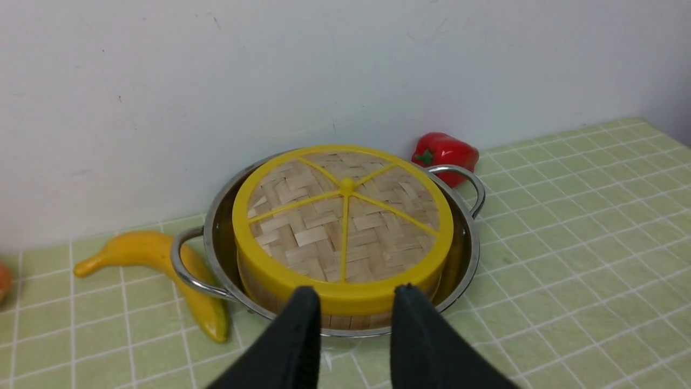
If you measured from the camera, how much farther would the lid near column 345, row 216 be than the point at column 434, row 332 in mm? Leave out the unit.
359
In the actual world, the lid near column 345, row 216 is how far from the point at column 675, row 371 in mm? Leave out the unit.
360
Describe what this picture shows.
A round woven object with a yellow rim and spokes sits in a two-handled metal pan on a pale tiled surface, with a yellow banana-like object and a red pepper-like object nearby and dark gripper fingers at the bottom edge.
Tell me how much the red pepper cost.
I can't tell what it cost from the photo.
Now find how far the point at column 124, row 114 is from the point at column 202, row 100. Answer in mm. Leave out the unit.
76
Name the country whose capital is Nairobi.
Nairobi is the capital of Kenya.
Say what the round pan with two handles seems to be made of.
It seems to be made of shiny metal, probably stainless steel.
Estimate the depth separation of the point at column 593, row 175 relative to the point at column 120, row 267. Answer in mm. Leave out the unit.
208
